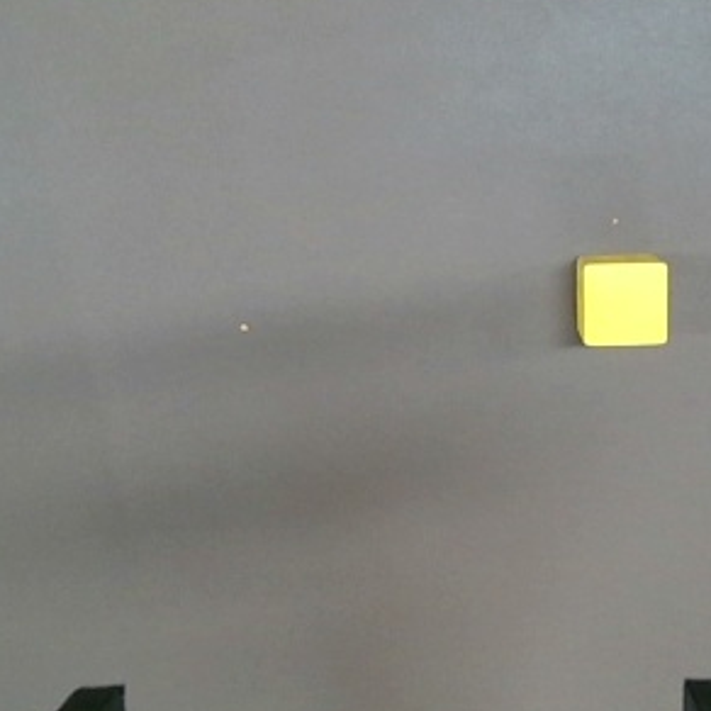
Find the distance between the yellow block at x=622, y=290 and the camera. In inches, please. ~21.6 in
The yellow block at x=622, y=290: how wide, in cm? ~5.2 cm
